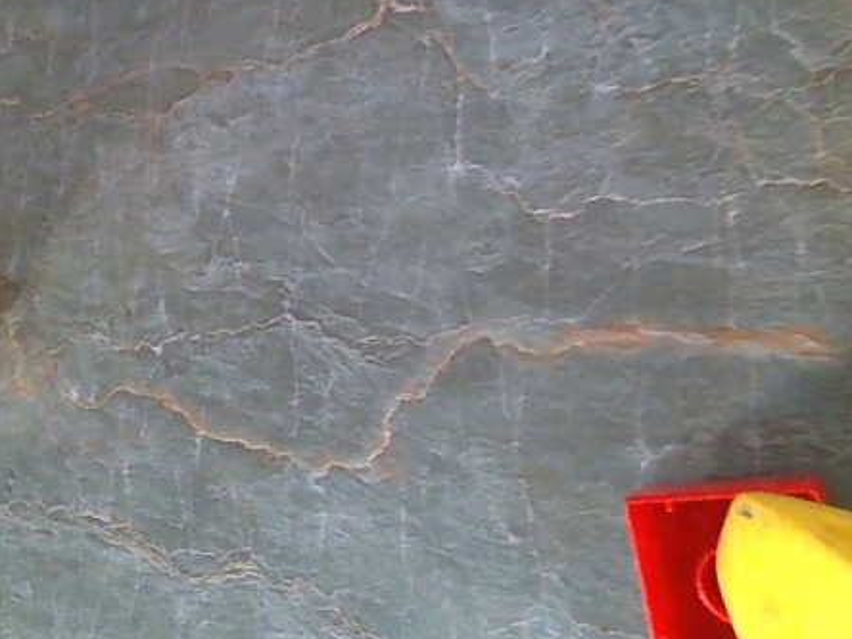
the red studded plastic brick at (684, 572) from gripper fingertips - 8 cm
